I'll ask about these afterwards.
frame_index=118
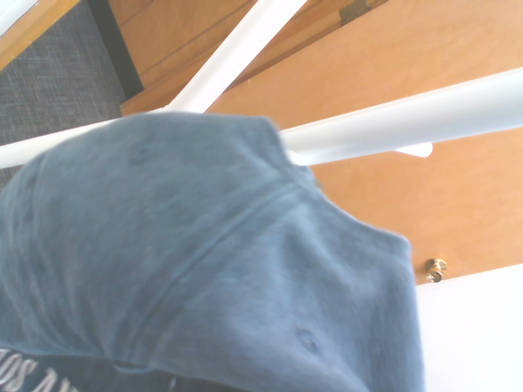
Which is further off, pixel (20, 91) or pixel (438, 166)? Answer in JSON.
{"result": "pixel (20, 91)"}
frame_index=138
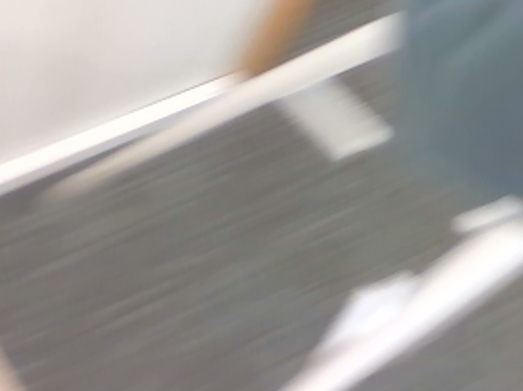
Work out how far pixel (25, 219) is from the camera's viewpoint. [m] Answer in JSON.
{"result_m": 1.51}
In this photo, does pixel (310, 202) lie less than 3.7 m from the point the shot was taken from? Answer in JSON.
{"result": true}
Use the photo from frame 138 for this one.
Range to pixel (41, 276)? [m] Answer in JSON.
{"result_m": 1.49}
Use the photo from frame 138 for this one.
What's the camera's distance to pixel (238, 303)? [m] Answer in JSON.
{"result_m": 1.56}
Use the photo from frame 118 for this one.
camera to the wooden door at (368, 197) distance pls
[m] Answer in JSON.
{"result_m": 1.32}
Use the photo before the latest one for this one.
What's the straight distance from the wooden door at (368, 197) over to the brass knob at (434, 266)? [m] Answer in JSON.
{"result_m": 0.24}
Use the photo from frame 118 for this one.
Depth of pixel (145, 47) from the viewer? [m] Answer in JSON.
{"result_m": 1.80}
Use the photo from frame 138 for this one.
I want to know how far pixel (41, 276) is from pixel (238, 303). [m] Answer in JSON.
{"result_m": 0.26}
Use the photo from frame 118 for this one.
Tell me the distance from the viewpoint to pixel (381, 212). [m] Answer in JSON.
{"result_m": 1.31}
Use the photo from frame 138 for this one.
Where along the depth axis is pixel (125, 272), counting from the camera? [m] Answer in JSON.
{"result_m": 1.52}
